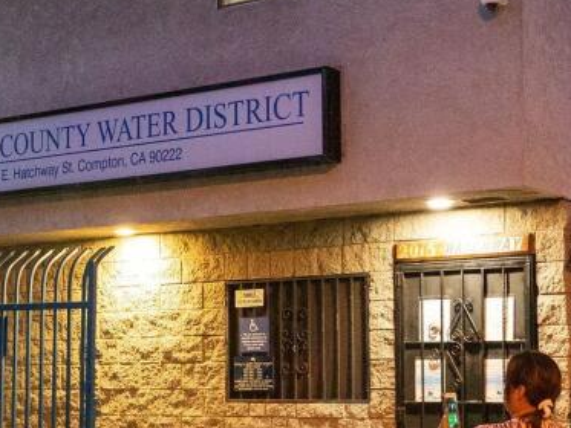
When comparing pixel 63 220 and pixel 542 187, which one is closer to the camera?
pixel 542 187

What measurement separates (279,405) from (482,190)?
2.55 meters

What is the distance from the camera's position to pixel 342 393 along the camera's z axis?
1047cm

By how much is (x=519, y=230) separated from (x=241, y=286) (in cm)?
245

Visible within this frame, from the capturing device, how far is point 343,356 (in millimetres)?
10497

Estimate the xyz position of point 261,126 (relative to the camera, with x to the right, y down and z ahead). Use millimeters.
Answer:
(-188, -659, 10244)

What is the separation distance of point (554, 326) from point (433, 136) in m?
1.57

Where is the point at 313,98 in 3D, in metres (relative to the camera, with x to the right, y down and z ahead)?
(0.20, -0.84, 9.98)

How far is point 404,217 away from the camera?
1033 centimetres

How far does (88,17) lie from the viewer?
1156cm

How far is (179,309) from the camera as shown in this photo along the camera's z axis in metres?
11.4

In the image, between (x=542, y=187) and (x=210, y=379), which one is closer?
(x=542, y=187)

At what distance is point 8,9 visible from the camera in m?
12.1

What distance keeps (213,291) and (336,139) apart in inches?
79.3

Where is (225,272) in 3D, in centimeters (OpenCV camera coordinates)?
(-50, 49, 1120)

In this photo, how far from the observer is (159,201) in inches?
431

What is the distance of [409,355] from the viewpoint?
10148 mm

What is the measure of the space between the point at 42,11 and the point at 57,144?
1280mm

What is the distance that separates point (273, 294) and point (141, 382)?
1536 millimetres

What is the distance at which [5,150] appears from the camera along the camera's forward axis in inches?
464
